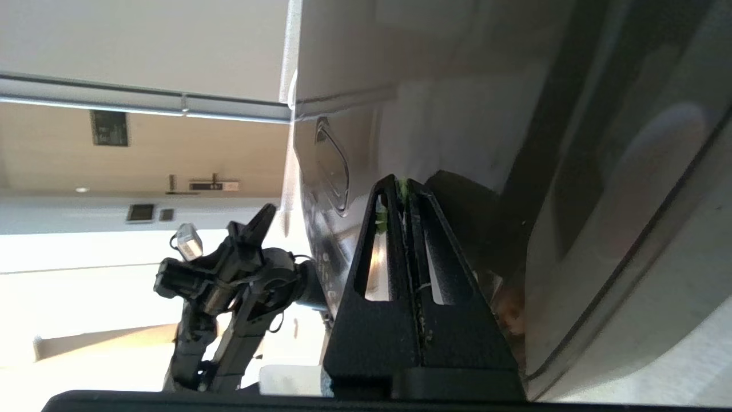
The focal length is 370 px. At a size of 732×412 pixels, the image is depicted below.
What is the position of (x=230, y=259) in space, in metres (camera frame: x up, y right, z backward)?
(-0.085, -0.220, -0.586)

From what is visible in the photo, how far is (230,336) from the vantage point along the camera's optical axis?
636 millimetres

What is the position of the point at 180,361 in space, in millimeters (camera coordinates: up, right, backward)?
(-265, -320, -621)

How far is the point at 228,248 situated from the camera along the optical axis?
1.938 ft

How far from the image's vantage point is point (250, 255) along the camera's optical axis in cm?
58.9

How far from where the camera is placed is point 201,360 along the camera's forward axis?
63.2 centimetres

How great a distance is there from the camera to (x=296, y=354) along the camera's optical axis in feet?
3.564

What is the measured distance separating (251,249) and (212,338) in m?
0.170

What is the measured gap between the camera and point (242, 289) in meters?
0.615

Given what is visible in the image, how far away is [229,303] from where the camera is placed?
62.6 centimetres

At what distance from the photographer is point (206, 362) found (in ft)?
2.103
